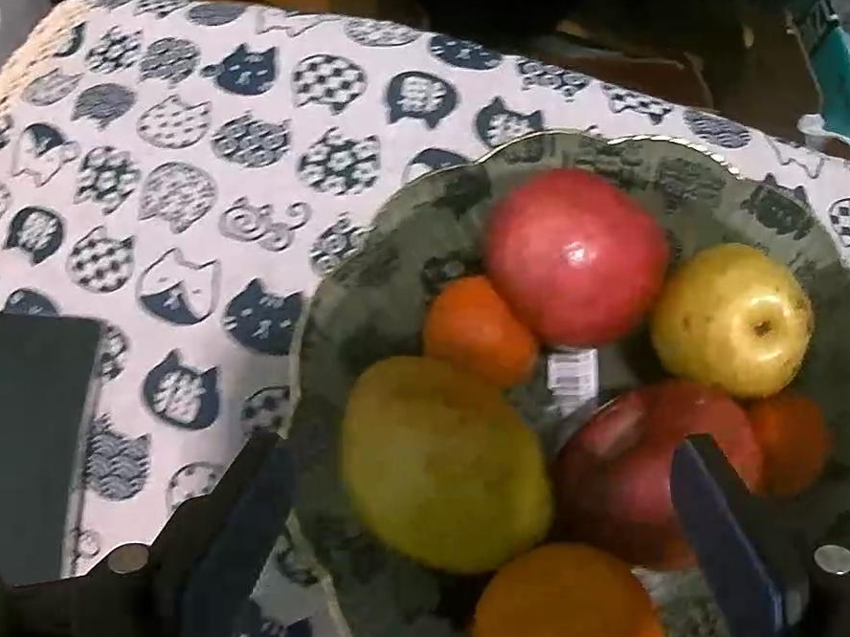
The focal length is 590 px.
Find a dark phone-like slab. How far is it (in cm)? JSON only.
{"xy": [24, 441], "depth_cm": 19.5}
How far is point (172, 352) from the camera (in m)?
0.24
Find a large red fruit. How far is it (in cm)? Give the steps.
Position in the image: (574, 254)
Edge pixels: (515, 187), (638, 325)
Span in the image = sqrt((638 - 515)**2 + (325 - 187)**2) = 185 px
Actual span ~ 6.9 cm
Distance from the camera = focal length * actual span / span in the image = 590 * 6.9 / 185 = 22.0 cm
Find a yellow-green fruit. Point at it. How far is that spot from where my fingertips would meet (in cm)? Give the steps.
Where the fingertips would meet: pixel (478, 435), depth ~ 13.1 cm
Yellow-green fruit: pixel (445, 465), depth ~ 16.5 cm
Ahead = object depth - fingertip depth = 16.5 - 13.1 = 3.4 cm
Right of the fingertips ~ -0.9 cm
Down from the fingertips ~ 1.8 cm
Straight-line distance = sqrt(ahead**2 + right**2 + down**2) = sqrt(3.4**2 + (-0.9)**2 + 1.8**2) = 4.0 cm
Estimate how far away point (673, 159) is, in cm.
25.8
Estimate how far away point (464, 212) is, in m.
0.28
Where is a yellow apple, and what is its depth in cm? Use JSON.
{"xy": [732, 321], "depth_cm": 18.6}
